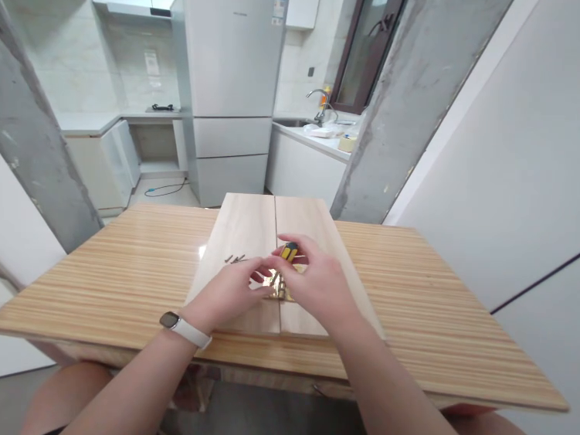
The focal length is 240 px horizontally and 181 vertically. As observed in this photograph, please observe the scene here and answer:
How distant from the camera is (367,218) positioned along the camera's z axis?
95.8 cm

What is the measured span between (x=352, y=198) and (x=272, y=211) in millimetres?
406

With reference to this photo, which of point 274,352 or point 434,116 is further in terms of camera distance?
point 434,116

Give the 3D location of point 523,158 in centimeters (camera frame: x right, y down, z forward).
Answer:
(56.3, -19.8, 67.1)

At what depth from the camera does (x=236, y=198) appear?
0.786m

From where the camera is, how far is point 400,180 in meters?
0.791

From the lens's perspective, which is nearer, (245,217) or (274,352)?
(274,352)

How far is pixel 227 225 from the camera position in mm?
638

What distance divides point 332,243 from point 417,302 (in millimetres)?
214

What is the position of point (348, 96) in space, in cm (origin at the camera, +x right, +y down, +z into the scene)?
(48.7, -134.7, 199.0)

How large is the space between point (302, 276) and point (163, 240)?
0.414 m

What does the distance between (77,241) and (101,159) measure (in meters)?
1.146

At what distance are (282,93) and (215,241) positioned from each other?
118.47 inches

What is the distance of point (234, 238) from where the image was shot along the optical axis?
23.43 inches

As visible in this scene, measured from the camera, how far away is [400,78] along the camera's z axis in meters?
0.684

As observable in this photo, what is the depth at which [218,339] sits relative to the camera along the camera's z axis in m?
0.400

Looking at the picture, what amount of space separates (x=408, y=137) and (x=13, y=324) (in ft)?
3.386

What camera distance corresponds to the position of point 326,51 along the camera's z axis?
1.856 meters

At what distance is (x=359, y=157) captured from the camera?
2.978ft

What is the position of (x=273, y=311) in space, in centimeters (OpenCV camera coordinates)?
(-3.2, 21.5, 44.5)
